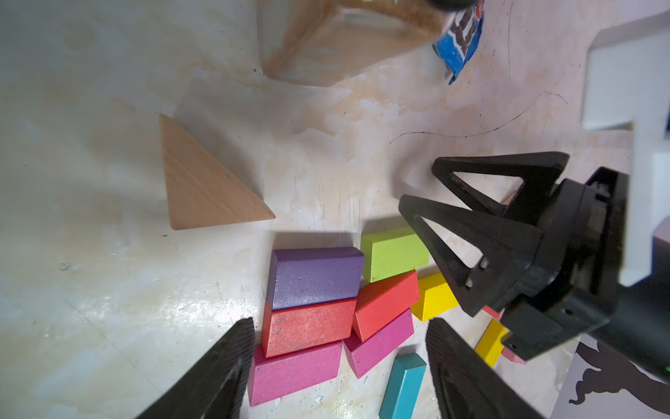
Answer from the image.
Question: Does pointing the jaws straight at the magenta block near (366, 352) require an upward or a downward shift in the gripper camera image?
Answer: Down.

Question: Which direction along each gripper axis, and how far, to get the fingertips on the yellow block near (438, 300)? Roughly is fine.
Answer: 9 centimetres right, 8 centimetres down, 9 centimetres forward.

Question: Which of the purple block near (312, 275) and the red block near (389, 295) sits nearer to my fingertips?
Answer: The purple block.

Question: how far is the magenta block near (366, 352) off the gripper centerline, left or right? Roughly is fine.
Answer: 2 centimetres right.

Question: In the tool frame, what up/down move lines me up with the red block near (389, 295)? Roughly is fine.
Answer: 6 centimetres down.

